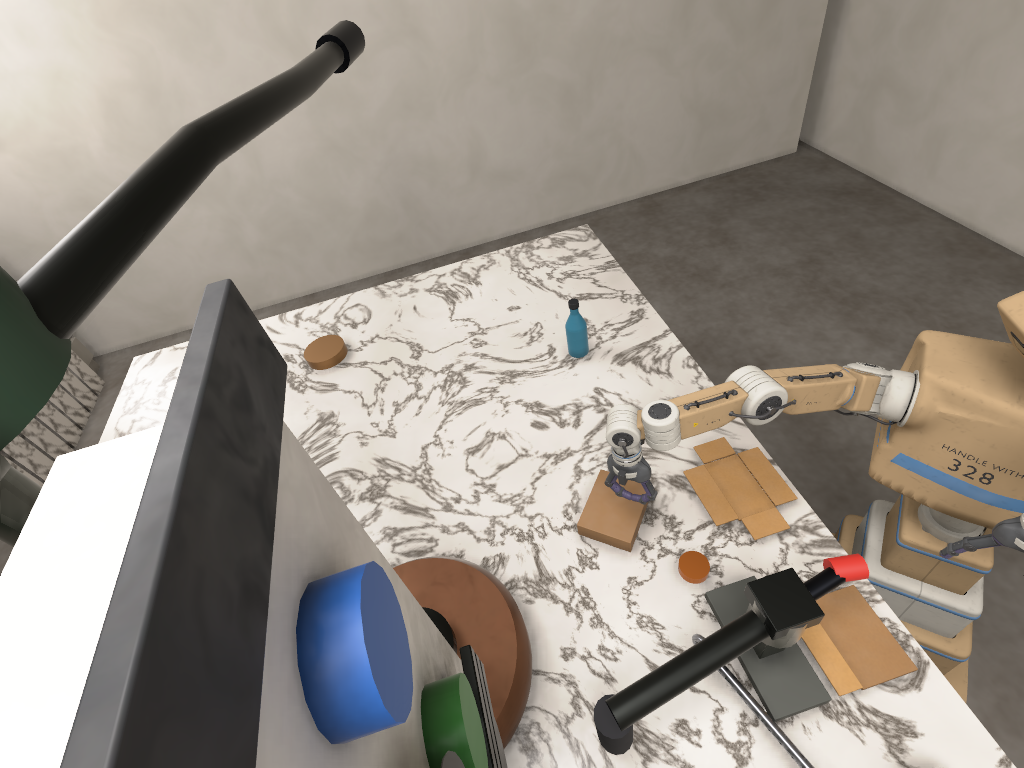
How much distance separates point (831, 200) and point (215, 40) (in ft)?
13.265

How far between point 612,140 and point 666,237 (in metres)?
0.826

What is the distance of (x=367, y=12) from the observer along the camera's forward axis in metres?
2.993

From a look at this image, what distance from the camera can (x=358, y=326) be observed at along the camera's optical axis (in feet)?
7.129

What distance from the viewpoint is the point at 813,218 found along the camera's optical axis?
142.86 inches

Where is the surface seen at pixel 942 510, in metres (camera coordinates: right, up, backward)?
(0.920, -0.270, -1.124)

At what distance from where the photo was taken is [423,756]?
0.421 metres

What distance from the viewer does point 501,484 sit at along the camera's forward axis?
1513 mm

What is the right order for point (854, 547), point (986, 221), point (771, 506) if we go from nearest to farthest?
point (771, 506) → point (854, 547) → point (986, 221)

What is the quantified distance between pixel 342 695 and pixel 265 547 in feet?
0.298

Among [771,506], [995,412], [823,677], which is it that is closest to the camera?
[995,412]

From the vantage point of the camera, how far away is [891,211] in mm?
3533

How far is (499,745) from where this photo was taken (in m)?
0.558

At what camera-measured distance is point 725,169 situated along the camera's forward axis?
4.253 metres

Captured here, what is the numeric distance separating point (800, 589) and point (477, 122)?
135.17 inches

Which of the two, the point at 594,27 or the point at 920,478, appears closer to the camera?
the point at 920,478

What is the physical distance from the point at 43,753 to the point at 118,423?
2228 millimetres

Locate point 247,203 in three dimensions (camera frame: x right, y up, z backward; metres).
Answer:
(-1.764, 1.204, -3.508)

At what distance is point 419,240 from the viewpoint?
13.100 ft

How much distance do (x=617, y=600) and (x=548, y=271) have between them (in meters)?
1.392

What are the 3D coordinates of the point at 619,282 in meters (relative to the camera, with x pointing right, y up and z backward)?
(0.425, 0.401, -2.080)

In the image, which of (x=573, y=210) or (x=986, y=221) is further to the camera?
(x=573, y=210)

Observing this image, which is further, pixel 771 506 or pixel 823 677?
pixel 771 506
